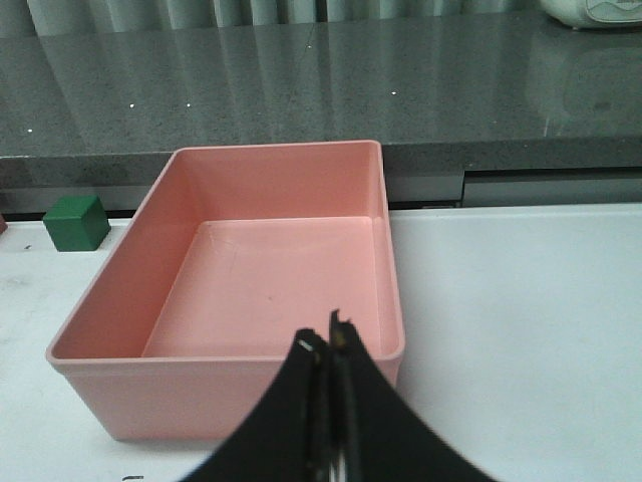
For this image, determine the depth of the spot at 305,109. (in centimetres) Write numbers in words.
sixty-nine centimetres
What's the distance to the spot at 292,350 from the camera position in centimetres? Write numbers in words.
ten centimetres
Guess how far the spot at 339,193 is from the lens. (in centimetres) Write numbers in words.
sixty centimetres
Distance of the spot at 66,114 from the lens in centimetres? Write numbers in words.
seventy-two centimetres
